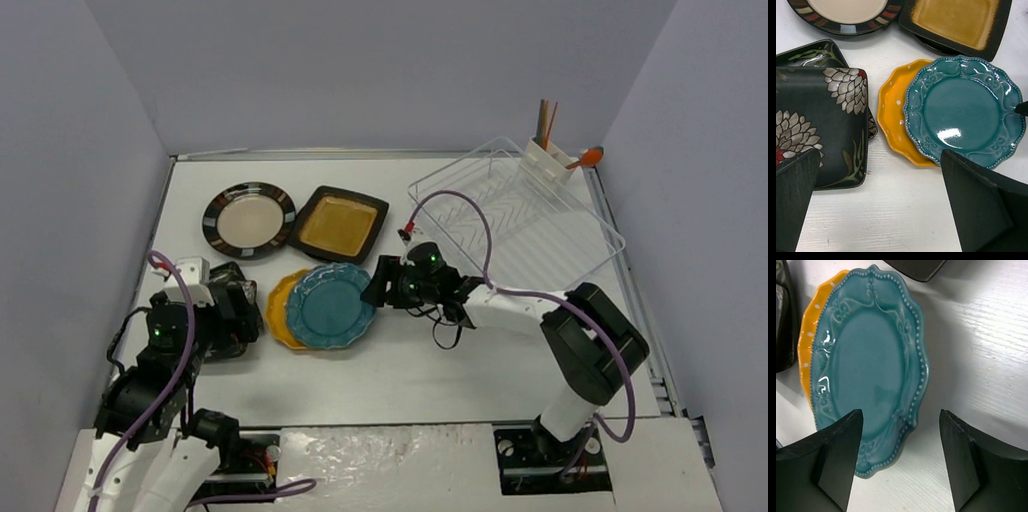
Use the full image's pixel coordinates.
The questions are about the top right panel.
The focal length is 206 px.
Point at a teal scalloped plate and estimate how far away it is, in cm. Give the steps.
Location: (964, 110)
Edge pixels: (903, 107), (1024, 116)
Size in the image = √((1024 - 903)² + (116 - 107)²) = 121 px
Real size ≈ 19.8 cm
Distance from the camera = focal length · real size / size in the image = 206 · 19.8 / 121 = 33.7 cm
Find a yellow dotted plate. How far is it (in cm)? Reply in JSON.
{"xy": [892, 105], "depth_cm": 35.7}
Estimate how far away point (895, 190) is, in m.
0.336
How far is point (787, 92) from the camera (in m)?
0.325
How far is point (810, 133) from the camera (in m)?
0.309
